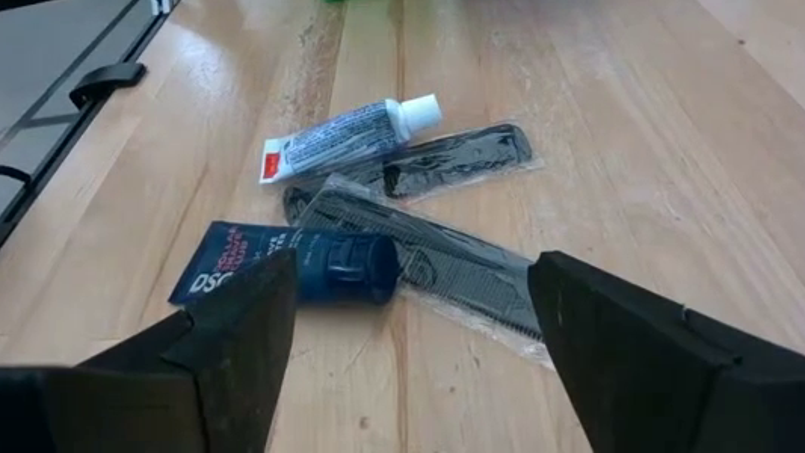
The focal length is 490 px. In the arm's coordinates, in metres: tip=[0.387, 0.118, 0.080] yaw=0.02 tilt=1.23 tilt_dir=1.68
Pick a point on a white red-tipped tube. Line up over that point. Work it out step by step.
White red-tipped tube: at (345, 136)
Going straight down, the gripper lands at: (450, 423)
Offset right in the image ≈ -0.033 m
Offset up in the image ≈ 0.137 m
Image right, in the arm's axes = (cos(yaw), sin(yaw)) = (cos(0.02), sin(0.02)) = (1.000, 0.020)
Image up, in the arm's axes = (-sin(yaw), cos(yaw)) = (-0.020, 1.000)
Move = offset right * image right + offset up * image up = -0.033 * (1.000, 0.020) + 0.137 * (-0.020, 1.000) = (-0.036, 0.136) m
Goal = tip + move = (0.387, 0.118) + (-0.036, 0.136) = (0.351, 0.254) m
Length of the move = sqrt((-0.036)^2 + 0.136^2) = 0.141 m
Lined up before the move (within 0.02 m)? 0.141 >= 0.02, so no
